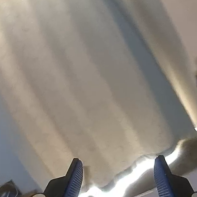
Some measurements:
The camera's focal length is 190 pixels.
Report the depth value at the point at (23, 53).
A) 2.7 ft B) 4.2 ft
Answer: B)
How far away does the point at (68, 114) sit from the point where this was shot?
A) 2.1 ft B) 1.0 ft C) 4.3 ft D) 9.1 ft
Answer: C)
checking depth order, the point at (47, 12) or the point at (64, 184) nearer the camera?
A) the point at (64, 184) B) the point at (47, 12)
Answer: A)
